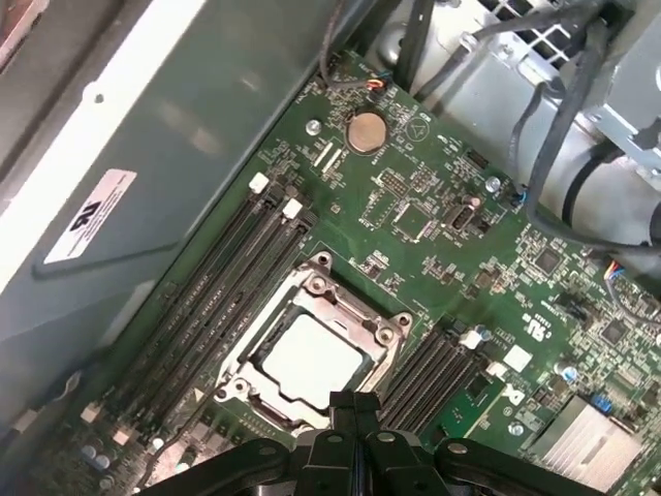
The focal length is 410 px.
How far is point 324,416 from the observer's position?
224 mm

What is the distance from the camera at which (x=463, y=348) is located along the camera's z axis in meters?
0.225

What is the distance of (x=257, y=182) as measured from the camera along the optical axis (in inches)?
7.88

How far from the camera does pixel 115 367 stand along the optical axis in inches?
8.89

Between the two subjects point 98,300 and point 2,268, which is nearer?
point 2,268

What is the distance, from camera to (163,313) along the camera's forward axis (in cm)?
22.3

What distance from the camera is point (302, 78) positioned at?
0.207m

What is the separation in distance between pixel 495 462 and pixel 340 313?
0.414 feet

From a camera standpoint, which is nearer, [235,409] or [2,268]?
[2,268]

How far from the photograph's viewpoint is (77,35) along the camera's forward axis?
66mm

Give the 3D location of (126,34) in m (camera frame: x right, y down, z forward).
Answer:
(-0.034, -0.036, 0.067)

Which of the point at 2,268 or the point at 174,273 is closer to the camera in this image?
the point at 2,268

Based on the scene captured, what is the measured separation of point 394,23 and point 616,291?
7.79 inches

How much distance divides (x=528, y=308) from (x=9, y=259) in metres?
0.235

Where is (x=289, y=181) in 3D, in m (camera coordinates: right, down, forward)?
(-0.022, -0.038, 0.219)

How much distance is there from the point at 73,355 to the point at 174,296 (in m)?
0.054

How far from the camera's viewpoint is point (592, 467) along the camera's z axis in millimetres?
231

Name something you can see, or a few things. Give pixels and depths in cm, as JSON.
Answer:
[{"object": "socket", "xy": [346, 306], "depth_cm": 22.1}]
